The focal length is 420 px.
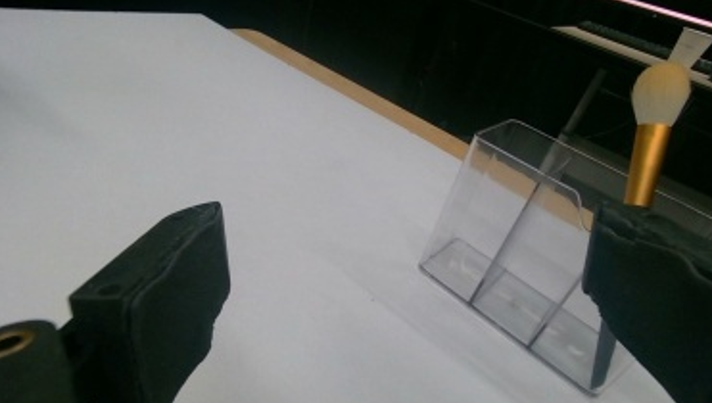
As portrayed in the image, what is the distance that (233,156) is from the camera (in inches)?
13.17

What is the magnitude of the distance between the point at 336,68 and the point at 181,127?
1.358 m

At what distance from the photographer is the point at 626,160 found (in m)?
1.520

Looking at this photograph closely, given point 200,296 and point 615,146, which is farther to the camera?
point 615,146

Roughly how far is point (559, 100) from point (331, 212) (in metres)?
1.835

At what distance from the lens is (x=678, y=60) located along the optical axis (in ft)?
3.423

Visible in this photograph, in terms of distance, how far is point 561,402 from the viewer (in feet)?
0.722

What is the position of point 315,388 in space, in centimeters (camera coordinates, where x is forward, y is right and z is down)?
(19.4, -1.8, 8.7)

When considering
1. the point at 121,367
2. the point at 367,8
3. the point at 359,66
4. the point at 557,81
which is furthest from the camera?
the point at 557,81

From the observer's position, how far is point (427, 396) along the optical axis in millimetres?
205

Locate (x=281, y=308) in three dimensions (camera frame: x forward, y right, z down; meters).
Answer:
(0.226, -0.040, 0.057)

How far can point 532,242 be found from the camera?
8.68 inches

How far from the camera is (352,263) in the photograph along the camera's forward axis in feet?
0.880

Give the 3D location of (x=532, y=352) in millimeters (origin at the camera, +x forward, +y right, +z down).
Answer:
(242, 104, 88)

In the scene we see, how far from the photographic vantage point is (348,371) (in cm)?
20.5

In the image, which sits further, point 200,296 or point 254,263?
point 254,263

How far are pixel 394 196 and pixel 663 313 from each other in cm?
27.8

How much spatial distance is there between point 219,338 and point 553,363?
0.601 feet

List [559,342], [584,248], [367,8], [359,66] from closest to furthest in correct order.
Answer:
[584,248] → [559,342] → [367,8] → [359,66]

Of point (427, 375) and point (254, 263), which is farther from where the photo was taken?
point (254, 263)

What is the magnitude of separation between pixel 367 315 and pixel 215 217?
16.6 cm

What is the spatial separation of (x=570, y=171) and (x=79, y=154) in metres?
0.324

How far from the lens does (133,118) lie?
34.5 centimetres
